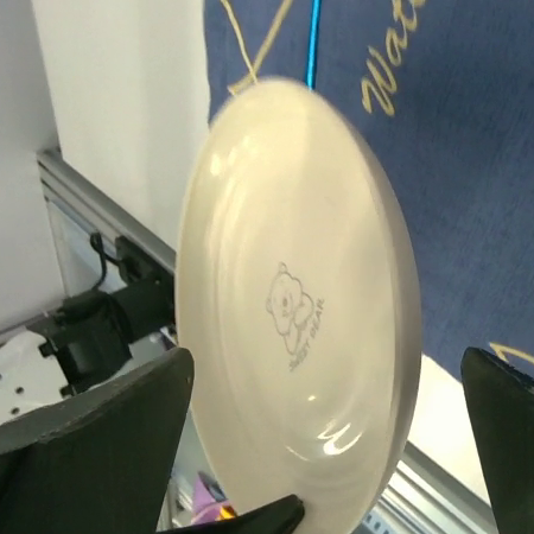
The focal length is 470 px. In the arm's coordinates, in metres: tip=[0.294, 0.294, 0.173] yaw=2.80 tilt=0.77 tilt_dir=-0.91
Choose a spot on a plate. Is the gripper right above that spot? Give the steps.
Plate: pixel (299, 326)
Where the gripper would land: (503, 227)
Error right in the picture ~ -0.045 m
Error up in the picture ~ -0.027 m
Picture right, in the arm's axes = (cos(yaw), sin(yaw)) = (cos(2.80), sin(2.80)) = (-0.942, 0.335)
Picture up, in the arm's axes = (-sin(yaw), cos(yaw)) = (-0.335, -0.942)
Move = error right * picture right + error up * picture up = -0.045 * (-0.942, 0.335) + (-0.027) * (-0.335, -0.942) = (0.051, 0.010) m
Target = tip + move = (0.294, 0.294) + (0.051, 0.010) = (0.345, 0.304) m
Distance to move = sqrt(0.051**2 + 0.010**2) = 0.052 m
Lined up (within 0.02 m)? 0.052 >= 0.02, so no
